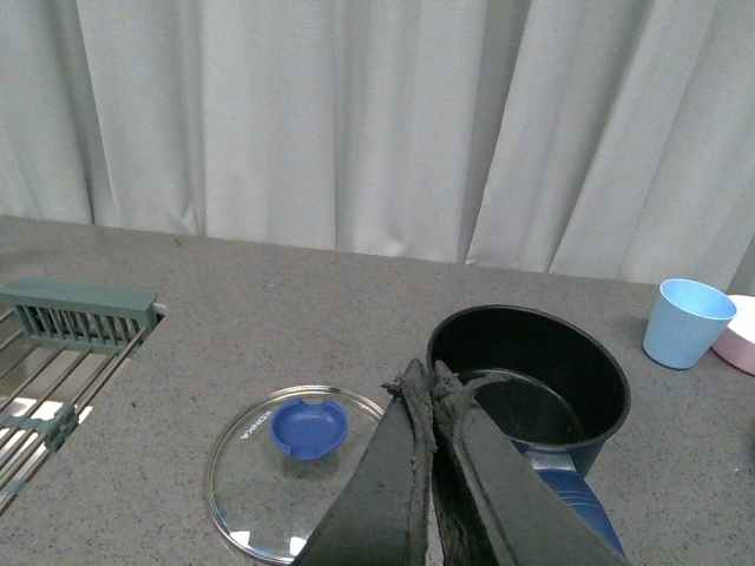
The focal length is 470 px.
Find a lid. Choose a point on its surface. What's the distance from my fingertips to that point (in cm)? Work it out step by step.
Where the fingertips would meet: pixel (424, 375), depth ~ 10.2 cm
Lid: pixel (268, 498), depth ~ 37.6 cm
Ahead = object depth - fingertip depth = 37.6 - 10.2 = 27.4 cm
Right of the fingertips ~ -9.7 cm
Down from the fingertips ~ 14.8 cm
Straight-line distance = sqrt(ahead**2 + right**2 + down**2) = sqrt(27.4**2 + (-9.7)**2 + 14.8**2) = 32.6 cm
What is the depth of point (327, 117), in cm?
60.8
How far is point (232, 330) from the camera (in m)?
0.552
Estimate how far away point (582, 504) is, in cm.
28.7
